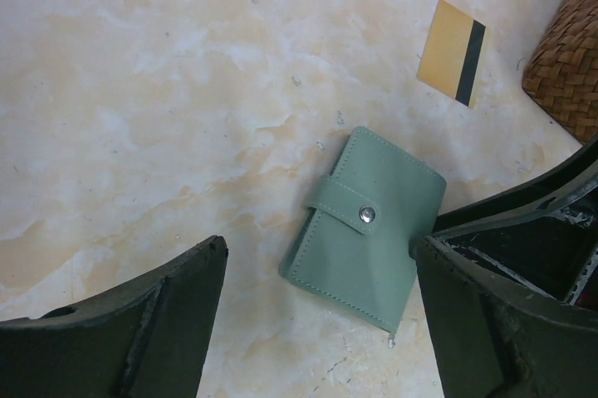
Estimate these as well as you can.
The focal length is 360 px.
Q1. Lateral offset direction of the woven brown basket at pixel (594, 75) relative to the TCP: left or right?
A1. My answer: right.

Q2. Is the wallet less than 140mm away from the gripper tips or not? Yes or no?
A2. Yes

Q3. how far is the woven brown basket in front of gripper along the direction its pointing
Answer in millimeters.
A3. 157mm or so.

